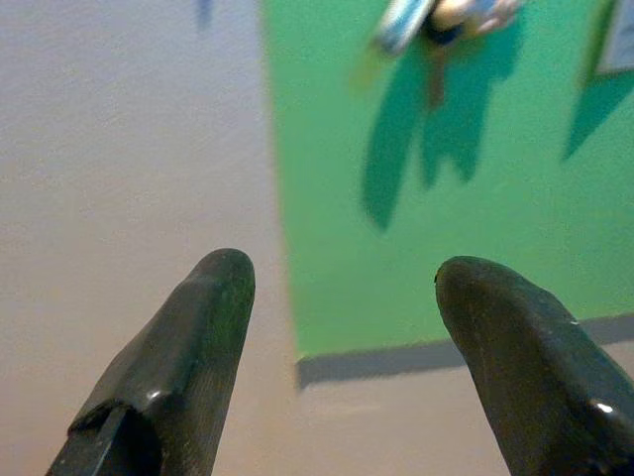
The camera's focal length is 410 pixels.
1. Now find how far the surface at (570, 139) is from the surface at (245, 214). Answer in a sentence.
The surface at (570, 139) lies at a distance from the surface at (245, 214) of about 7.7 inches.
2. Find out if the surface at (245, 214) is farther than 16 inches from the camera
no
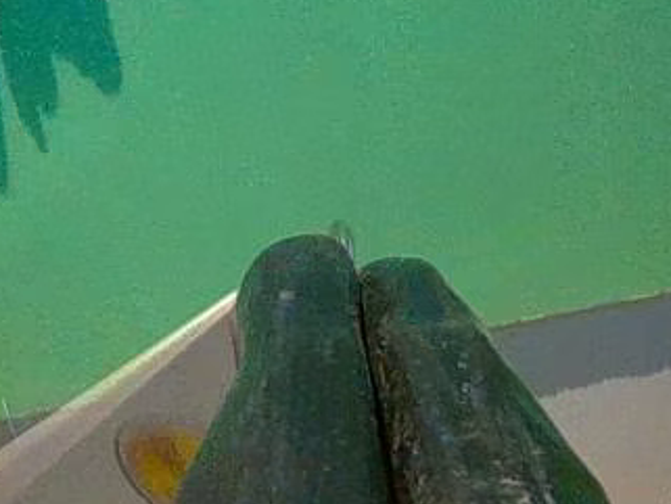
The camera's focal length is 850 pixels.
3. Now find how far the surface at (417, 130) is from the surface at (84, 252). Answer in a sentence.
The surface at (417, 130) lies at a distance from the surface at (84, 252) of about 5.4 inches.
4. Find out if the surface at (598, 408) is farther than 20 inches from the camera
no
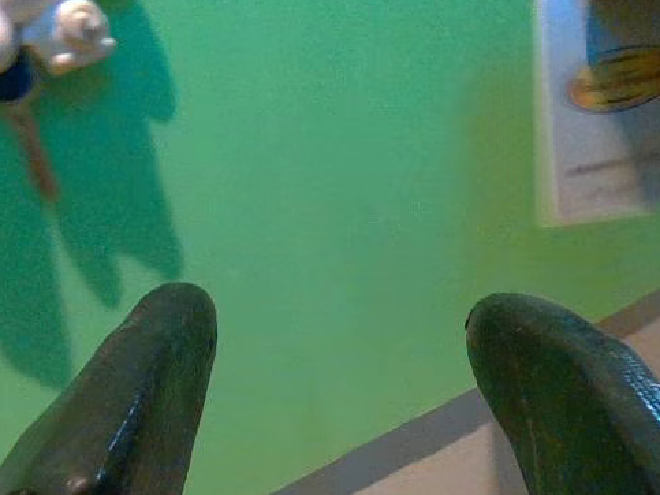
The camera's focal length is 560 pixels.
5. Now find how far the surface at (41, 371) is from the surface at (361, 142). Answer in a sentence.
The surface at (41, 371) lies at a distance from the surface at (361, 142) of about 5.9 inches.
6. Find out if the surface at (134, 104) is farther than 10 inches from the camera
no
